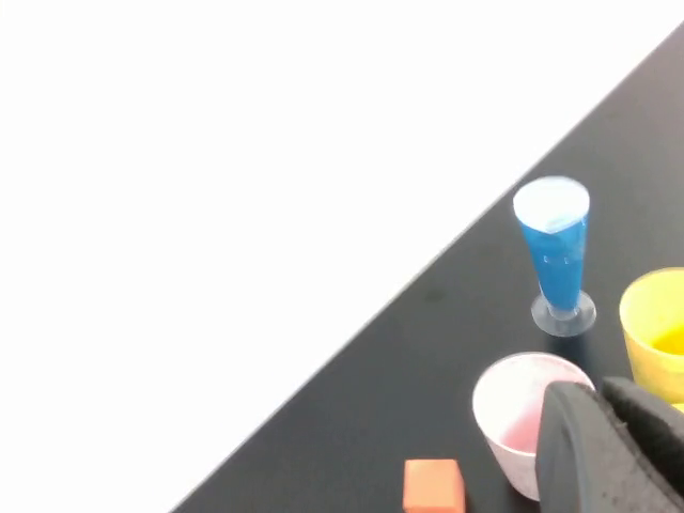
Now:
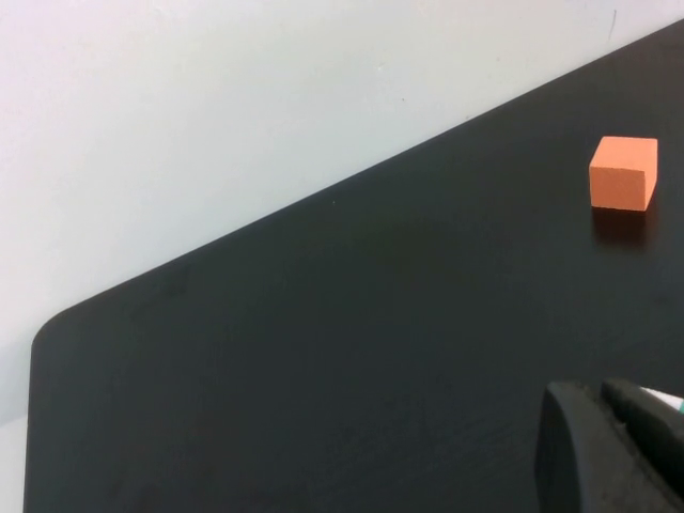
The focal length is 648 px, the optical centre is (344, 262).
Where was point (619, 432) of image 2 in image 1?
on the gripper
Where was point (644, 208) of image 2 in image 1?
out of view
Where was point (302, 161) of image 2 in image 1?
out of view
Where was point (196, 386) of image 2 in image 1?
out of view
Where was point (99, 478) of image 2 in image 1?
out of view
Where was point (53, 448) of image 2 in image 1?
out of view
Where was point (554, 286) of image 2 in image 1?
out of view
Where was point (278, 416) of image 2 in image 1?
out of view
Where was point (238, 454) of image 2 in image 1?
out of view
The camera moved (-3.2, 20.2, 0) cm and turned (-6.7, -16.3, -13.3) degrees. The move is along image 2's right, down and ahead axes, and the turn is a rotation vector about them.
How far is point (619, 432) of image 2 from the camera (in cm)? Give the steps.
Match in image 1: it moves with the camera, so can't triangulate
Depth by eye ≈ 9.3 cm
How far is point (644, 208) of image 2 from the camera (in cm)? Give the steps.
Match in image 1: out of view, so can't triangulate
Depth by eye ≈ 46.3 cm
